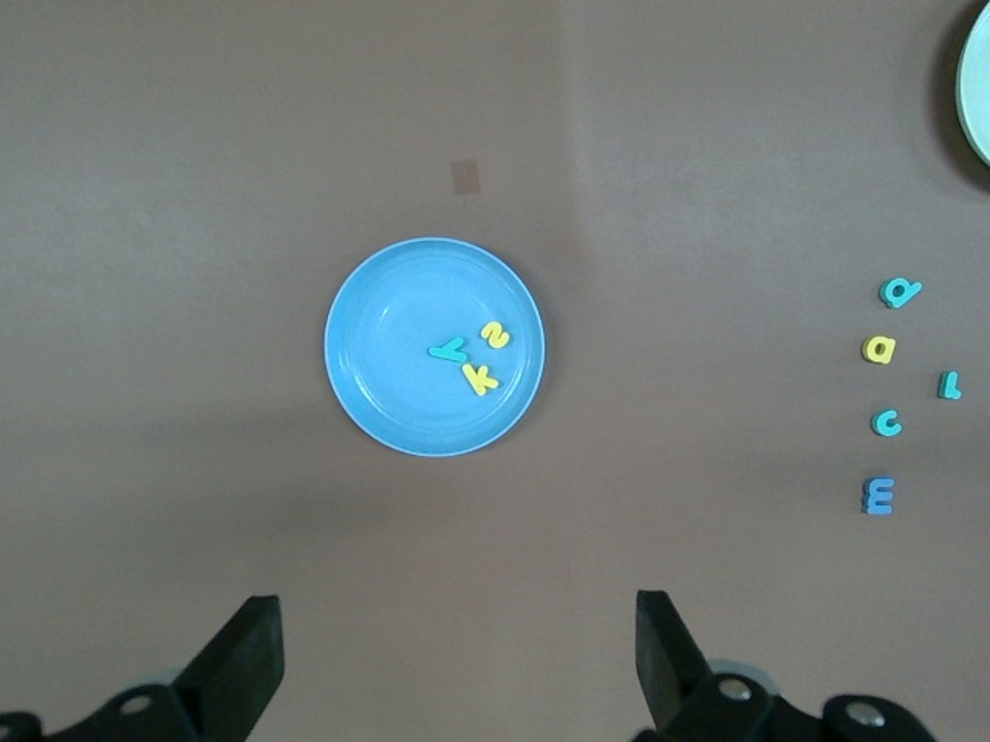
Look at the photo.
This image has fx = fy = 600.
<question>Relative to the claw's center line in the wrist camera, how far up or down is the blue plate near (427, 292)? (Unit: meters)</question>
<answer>Up by 0.106 meters.</answer>
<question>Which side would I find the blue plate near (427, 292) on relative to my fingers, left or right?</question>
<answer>Left.</answer>
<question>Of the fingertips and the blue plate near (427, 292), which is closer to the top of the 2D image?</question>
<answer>The blue plate near (427, 292).</answer>
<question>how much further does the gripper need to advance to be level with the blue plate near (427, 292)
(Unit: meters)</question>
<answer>0.398 meters.</answer>
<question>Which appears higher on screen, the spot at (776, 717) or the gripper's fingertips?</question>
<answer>The gripper's fingertips.</answer>
